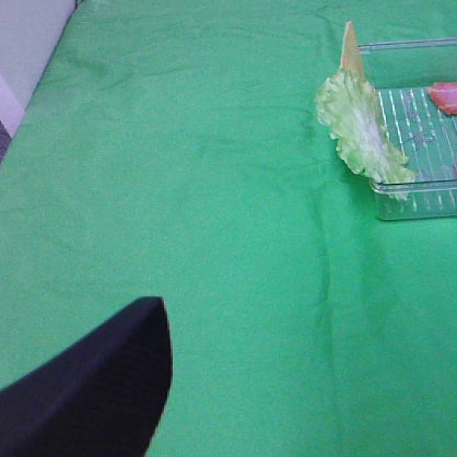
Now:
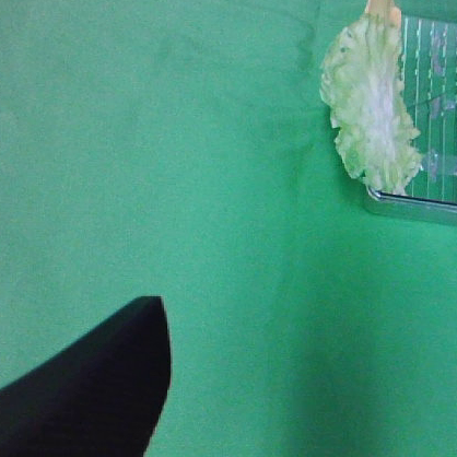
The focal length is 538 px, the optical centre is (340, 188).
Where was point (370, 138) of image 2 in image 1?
[363, 149]
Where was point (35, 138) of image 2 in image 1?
[112, 221]
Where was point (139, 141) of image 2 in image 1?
[191, 208]
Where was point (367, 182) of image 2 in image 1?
[368, 175]
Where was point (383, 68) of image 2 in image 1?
[363, 107]
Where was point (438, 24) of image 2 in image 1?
[405, 89]
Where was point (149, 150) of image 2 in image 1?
[199, 212]
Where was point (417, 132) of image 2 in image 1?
[406, 158]
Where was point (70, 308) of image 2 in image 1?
hidden
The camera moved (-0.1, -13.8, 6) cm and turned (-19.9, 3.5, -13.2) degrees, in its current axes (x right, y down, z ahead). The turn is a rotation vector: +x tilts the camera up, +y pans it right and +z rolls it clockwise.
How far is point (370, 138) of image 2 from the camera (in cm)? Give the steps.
In image 1: (363, 149)
Lens distortion: small
Corrected for the turn = (363, 149) rotated by (19.9, -3.5, 13.2) degrees = (363, -47)
Parallax in y = -47 - 138 = -185 px
Pixels from centre = -47 - 188 = -235 px
Depth = (focal length * move down - pixels from centre * move ahead) / parallax = (538 * (-13.8) - (-235) * 6) / (-185) = (-7424.4 - (-1410)) / (-185) = -6014.4 / (-185) = 32.5 cm
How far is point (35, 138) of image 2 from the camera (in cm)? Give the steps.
In image 1: (112, 221)
Lens distortion: small
Corrected for the turn = (112, 221) rotated by (19.9, -3.5, 13.2) degrees = (78, -34)
Parallax in y = -34 - 138 = -172 px
Pixels from centre = -34 - 188 = -222 px
Depth = (focal length * move down - pixels from centre * move ahead) / parallax = (538 * (-13.8) - (-222) * 6) / (-172) = (-7424.4 - (-1332)) / (-172) = -6092.4 / (-172) = 35.4 cm
